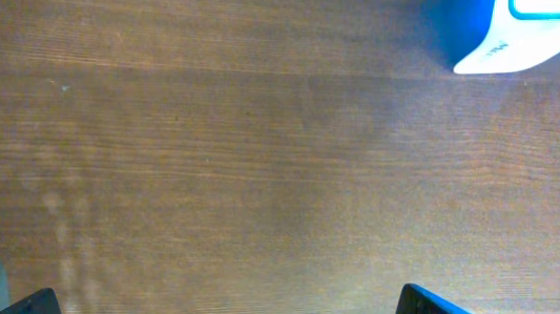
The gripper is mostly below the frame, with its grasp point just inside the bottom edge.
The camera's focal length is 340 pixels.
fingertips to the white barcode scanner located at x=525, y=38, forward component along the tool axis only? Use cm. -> 25
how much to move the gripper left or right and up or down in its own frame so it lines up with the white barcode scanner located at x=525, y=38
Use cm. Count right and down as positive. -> 25, -6
